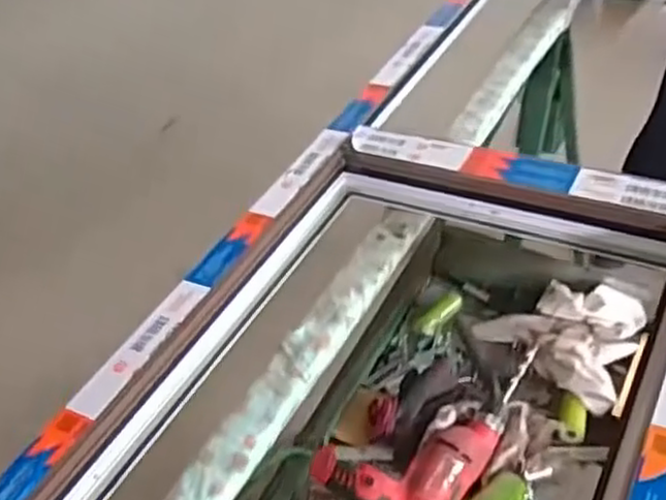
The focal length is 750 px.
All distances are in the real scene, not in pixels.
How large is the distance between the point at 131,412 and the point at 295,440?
26.3cm

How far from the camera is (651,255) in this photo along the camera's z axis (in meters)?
0.989

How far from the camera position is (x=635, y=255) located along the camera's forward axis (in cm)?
100.5

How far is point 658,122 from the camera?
83.23 inches

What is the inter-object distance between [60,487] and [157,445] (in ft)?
0.437

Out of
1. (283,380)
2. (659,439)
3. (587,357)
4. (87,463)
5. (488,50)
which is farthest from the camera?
(488,50)

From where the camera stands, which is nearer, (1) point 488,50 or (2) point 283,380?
(2) point 283,380

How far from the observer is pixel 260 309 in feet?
3.324

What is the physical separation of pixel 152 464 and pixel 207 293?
0.726 ft

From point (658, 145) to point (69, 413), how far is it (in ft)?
6.077

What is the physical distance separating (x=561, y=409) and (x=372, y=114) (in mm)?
566

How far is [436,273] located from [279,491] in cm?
51.0

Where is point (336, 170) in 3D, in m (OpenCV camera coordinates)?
(0.003, -0.117, 1.155)

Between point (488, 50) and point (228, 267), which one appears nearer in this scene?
point (228, 267)

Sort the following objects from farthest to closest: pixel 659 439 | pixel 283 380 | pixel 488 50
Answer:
pixel 488 50
pixel 283 380
pixel 659 439

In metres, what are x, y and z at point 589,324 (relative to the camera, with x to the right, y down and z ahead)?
(0.379, 0.115, 1.116)

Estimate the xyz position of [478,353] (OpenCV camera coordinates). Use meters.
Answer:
(0.219, 0.160, 1.129)

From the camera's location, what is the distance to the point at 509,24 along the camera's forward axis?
1667mm

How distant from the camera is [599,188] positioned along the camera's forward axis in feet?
3.342

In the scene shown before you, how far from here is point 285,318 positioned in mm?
1050

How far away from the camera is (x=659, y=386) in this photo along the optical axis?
0.761 meters

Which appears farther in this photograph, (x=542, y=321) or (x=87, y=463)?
(x=542, y=321)

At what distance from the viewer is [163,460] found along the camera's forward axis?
0.871 meters
